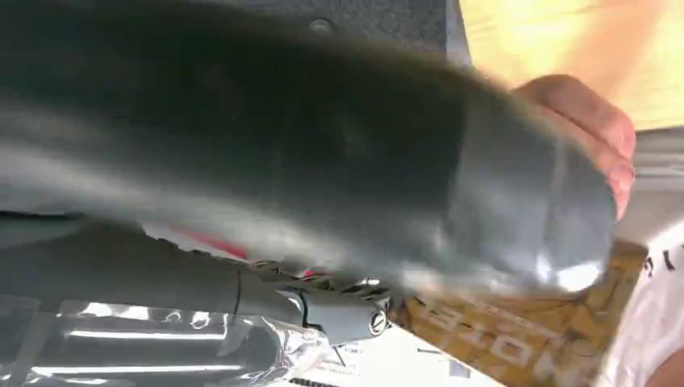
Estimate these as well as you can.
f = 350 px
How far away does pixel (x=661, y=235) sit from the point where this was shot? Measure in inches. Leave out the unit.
22.4
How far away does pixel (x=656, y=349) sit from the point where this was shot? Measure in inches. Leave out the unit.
20.7
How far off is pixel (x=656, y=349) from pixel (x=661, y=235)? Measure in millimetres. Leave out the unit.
181
